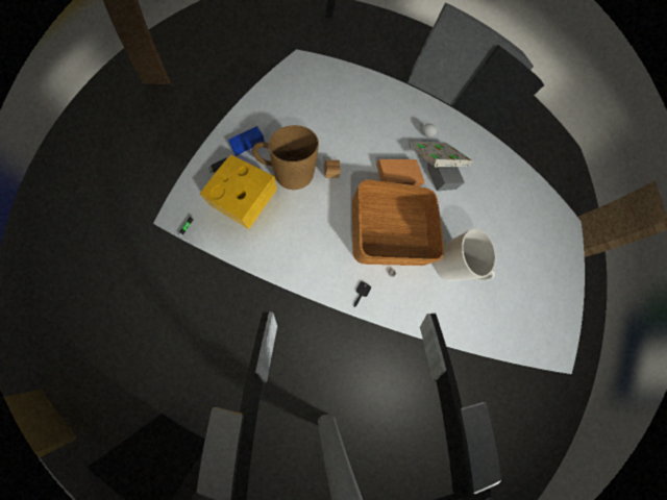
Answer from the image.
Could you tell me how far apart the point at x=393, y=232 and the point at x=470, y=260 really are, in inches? 7.2 inches
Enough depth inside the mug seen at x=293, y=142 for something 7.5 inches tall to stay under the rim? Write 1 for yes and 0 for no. 0
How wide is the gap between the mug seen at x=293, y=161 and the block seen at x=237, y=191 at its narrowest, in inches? 0.4 inches
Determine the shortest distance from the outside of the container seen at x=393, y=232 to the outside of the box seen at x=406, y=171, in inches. 0.7 inches
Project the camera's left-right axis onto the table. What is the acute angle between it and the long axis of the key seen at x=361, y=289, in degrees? 60 deg
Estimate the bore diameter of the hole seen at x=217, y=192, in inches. 1.1 inches
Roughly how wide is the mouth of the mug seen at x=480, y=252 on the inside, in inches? 3.3 inches
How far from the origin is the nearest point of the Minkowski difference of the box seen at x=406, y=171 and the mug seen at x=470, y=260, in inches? 5.5 inches
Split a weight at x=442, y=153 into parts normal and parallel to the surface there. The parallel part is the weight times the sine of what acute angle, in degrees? 30 deg
